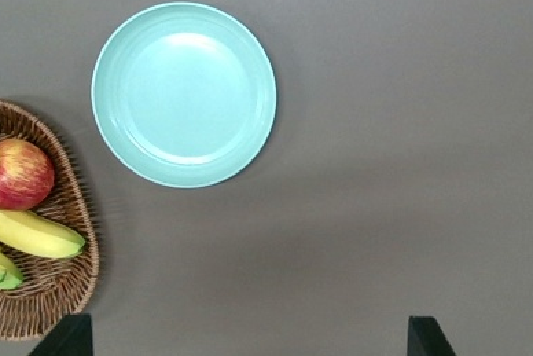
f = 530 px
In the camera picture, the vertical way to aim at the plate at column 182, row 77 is up.
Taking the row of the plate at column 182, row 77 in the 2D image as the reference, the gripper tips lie below it.
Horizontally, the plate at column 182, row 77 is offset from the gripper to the left.
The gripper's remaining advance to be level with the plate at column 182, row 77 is 425 mm.
